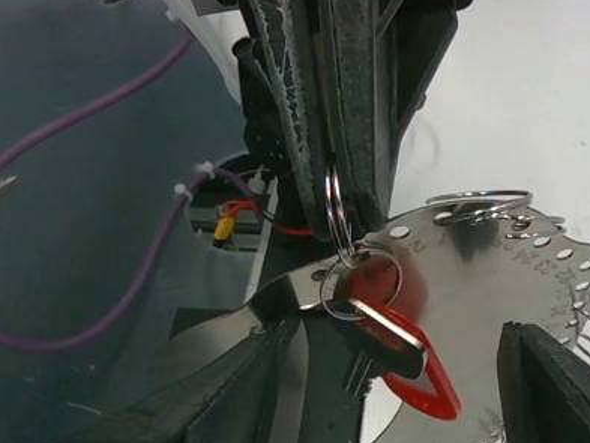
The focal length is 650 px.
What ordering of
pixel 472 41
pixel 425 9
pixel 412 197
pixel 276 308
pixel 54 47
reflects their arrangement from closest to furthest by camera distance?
1. pixel 276 308
2. pixel 425 9
3. pixel 412 197
4. pixel 472 41
5. pixel 54 47

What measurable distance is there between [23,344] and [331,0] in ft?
1.338

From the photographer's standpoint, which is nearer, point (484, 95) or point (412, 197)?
point (412, 197)

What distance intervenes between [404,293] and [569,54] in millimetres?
499

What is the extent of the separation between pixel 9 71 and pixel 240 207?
0.304 meters

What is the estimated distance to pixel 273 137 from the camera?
1.315ft

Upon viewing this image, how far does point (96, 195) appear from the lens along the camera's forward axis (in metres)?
0.541

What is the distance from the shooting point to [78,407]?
43.4 cm

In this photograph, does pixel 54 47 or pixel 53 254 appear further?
pixel 54 47

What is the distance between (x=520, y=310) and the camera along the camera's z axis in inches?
5.57

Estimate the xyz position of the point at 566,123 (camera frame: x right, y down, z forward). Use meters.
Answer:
(0.220, -0.080, 0.504)

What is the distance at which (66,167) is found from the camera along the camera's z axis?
0.566 m

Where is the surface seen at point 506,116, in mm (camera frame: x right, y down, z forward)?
(174, -87, 520)

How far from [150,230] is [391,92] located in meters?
0.392

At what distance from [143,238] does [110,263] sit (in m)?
0.029

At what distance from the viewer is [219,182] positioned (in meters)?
0.523

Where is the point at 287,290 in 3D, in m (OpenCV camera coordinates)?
(-0.001, 0.015, 0.141)

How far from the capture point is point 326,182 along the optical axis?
0.120 meters

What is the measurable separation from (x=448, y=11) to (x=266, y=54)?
0.066 m

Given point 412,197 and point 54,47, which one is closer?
point 412,197

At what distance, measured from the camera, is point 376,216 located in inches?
4.83

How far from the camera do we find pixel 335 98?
118mm

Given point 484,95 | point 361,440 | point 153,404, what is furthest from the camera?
point 484,95
